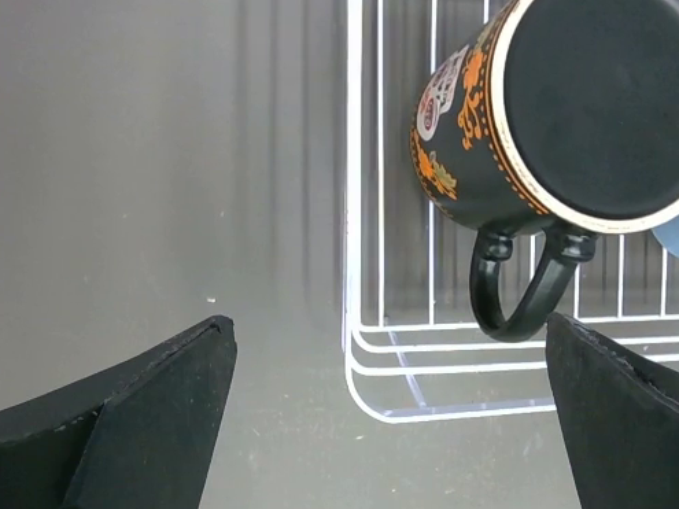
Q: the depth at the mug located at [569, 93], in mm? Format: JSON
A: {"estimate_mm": 186}
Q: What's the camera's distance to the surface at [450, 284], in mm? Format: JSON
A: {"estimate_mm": 321}
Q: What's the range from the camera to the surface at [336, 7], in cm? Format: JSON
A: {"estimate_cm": 31.1}
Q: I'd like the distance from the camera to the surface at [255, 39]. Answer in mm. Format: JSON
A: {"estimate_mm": 308}
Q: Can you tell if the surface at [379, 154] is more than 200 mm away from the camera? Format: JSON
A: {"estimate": true}
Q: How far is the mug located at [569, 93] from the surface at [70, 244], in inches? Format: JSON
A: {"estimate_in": 10.3}
